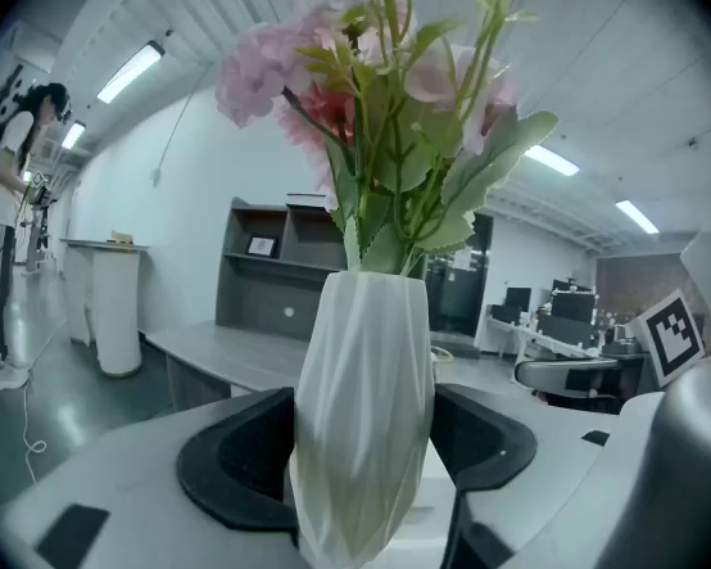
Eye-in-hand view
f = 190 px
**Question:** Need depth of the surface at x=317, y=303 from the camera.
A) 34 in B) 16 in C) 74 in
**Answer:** A

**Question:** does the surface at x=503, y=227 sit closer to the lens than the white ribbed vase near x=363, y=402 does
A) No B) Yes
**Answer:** A

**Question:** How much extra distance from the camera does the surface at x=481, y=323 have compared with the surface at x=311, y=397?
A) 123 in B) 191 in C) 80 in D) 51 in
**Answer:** A

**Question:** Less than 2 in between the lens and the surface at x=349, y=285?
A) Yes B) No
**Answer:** B

